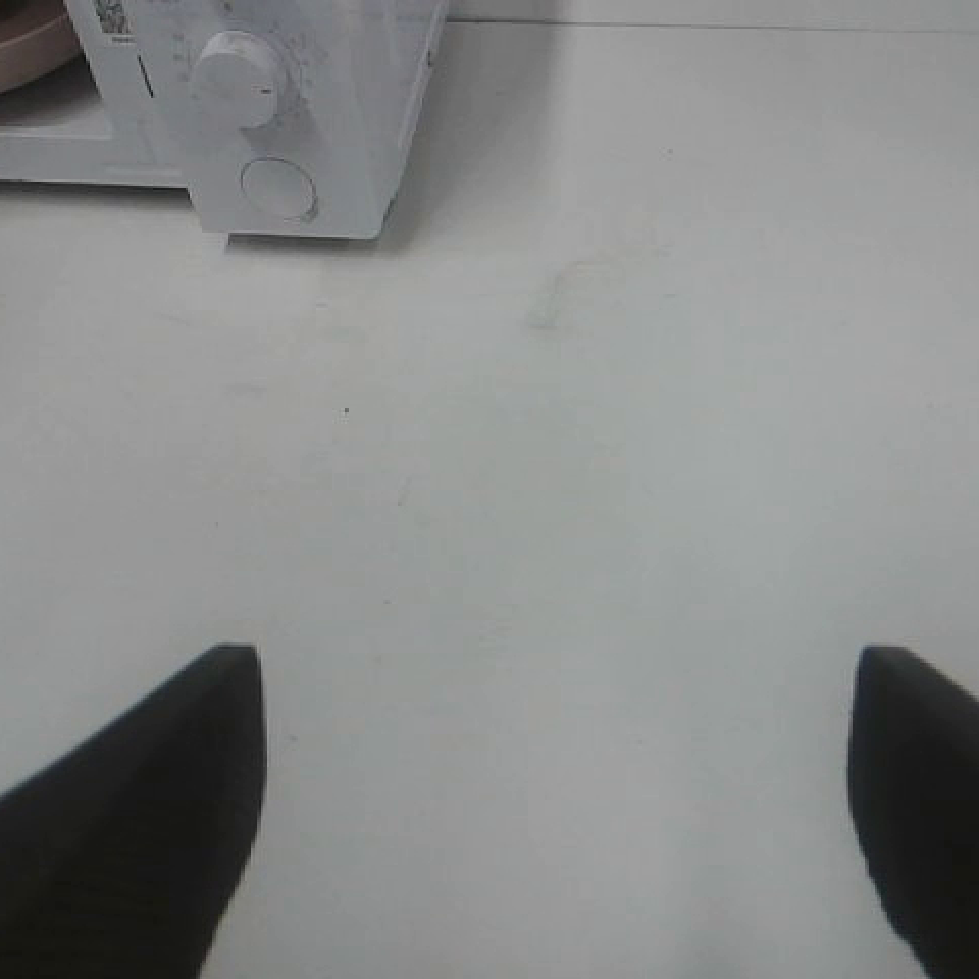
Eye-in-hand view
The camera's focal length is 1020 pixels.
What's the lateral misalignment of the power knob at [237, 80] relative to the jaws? Left by 129 mm
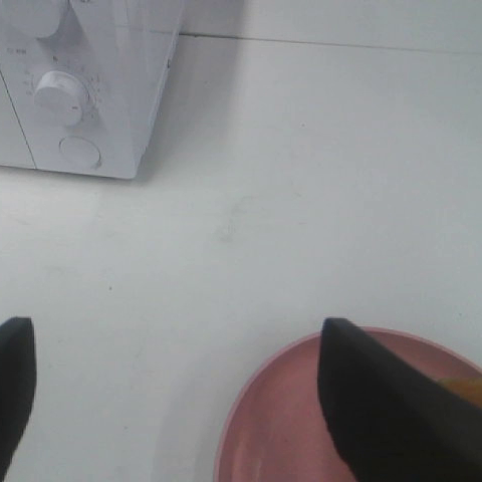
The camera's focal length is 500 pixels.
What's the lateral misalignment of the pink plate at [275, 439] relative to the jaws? Right by 62 mm
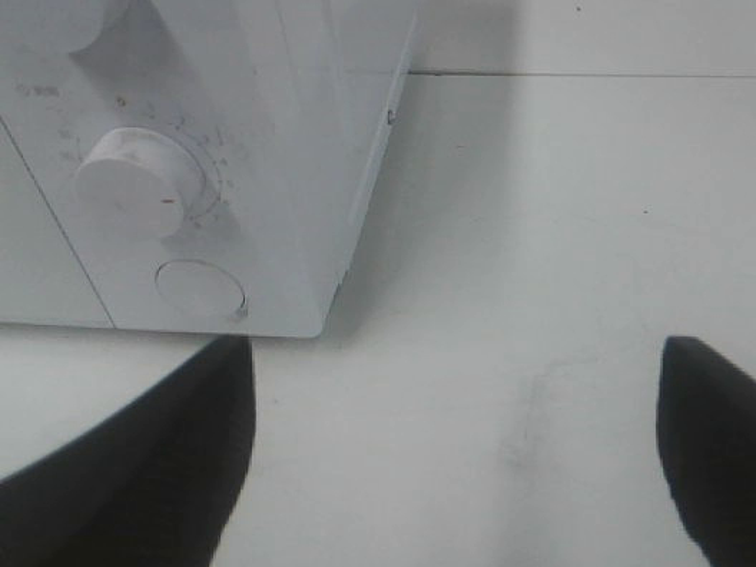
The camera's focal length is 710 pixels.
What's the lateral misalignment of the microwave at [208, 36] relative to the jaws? Left by 73 mm
